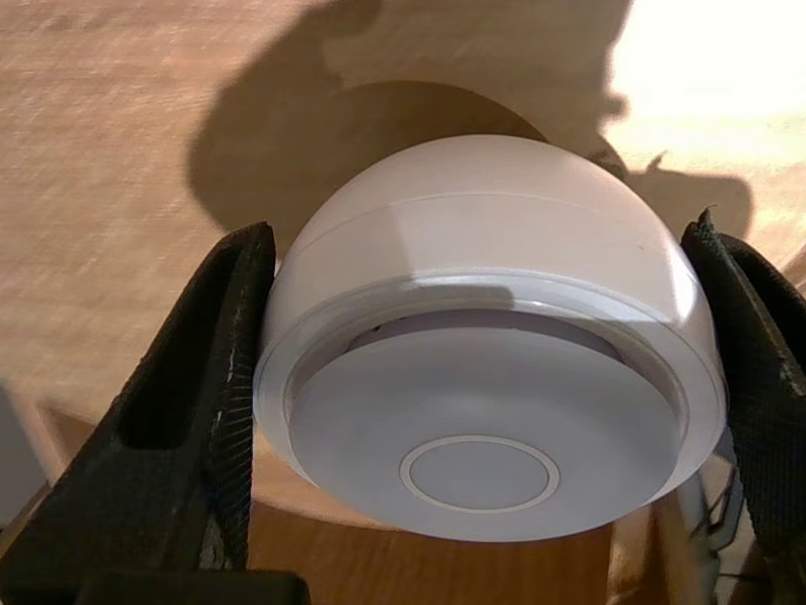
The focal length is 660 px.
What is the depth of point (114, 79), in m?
0.152
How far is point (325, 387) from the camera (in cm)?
8.9
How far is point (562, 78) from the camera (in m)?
0.131
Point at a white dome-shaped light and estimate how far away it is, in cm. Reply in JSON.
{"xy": [492, 385], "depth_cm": 8.4}
